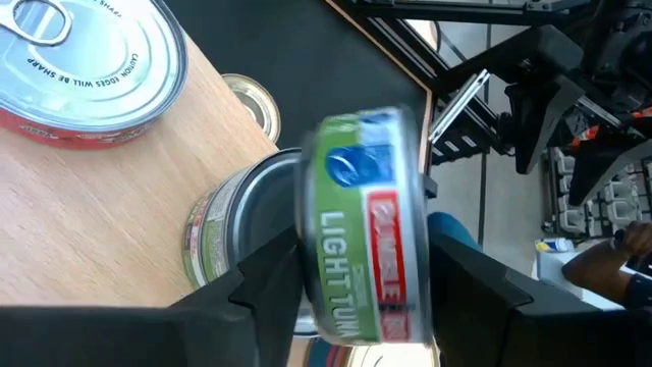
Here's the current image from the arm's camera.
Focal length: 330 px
Does the red-labelled tin at column 80, row 61 come after or before the image centre in a left-to-right scan? Answer: before
Which half of the photo could be discarded by mistake without losing the part of the green-labelled tin at column 209, row 240, right or left? Answer: right
If the hand sits mid-frame, which side of it, left or right, has more room to spare because of the red-labelled tin at column 80, row 61? Answer: right
